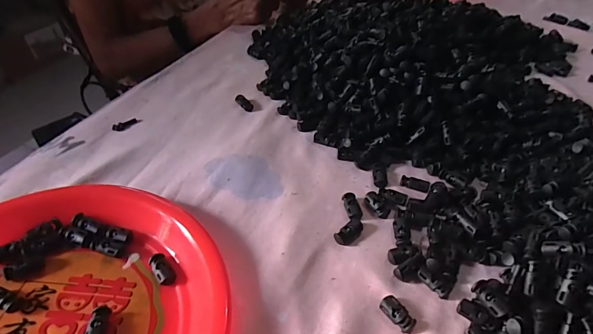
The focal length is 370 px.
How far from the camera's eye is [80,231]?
309mm

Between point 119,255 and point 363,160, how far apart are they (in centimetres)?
24.8

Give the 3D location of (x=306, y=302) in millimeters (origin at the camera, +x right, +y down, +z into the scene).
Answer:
(8, 105, 281)

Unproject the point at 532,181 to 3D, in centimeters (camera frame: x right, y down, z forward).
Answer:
(22.2, 1.4, 35.0)

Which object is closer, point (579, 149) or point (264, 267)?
point (264, 267)

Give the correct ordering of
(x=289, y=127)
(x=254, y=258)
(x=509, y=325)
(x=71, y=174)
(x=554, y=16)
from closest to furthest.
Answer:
(x=509, y=325), (x=254, y=258), (x=71, y=174), (x=289, y=127), (x=554, y=16)

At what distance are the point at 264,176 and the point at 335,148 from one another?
86 millimetres

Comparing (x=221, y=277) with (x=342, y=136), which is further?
(x=342, y=136)

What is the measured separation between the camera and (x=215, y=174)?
373mm

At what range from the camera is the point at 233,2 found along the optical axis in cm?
61.2

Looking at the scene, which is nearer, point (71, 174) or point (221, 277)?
point (221, 277)

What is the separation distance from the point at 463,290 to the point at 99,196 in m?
0.320

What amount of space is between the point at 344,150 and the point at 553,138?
0.741 ft

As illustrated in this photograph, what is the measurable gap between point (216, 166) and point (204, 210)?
0.184 ft

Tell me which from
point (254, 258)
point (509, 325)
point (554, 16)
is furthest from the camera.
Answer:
point (554, 16)

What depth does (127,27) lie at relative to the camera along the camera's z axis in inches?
26.50

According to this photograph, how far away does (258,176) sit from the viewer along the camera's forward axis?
14.74 inches

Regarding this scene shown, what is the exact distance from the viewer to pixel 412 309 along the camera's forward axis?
279 millimetres

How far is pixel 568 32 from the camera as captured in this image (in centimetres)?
59.5

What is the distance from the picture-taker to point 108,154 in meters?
0.396

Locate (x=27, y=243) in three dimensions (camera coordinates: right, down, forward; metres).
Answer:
(-0.222, 0.063, 0.297)

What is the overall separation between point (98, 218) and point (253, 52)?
34.0 cm

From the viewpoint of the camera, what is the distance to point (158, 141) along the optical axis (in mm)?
418
